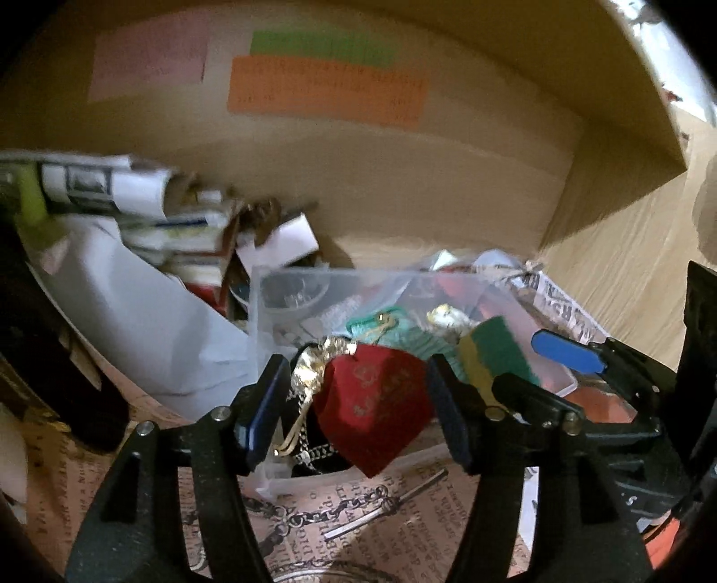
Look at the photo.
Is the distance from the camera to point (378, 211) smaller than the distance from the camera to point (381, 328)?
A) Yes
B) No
B)
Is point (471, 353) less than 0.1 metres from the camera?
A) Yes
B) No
B)
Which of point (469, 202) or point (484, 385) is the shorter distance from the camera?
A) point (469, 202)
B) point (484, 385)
B)
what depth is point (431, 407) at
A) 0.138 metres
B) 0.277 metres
A)
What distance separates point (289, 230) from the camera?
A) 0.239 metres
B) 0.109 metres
A)
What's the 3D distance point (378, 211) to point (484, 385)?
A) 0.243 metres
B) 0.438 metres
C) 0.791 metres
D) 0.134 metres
A)
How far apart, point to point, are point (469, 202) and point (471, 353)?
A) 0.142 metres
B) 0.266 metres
B)
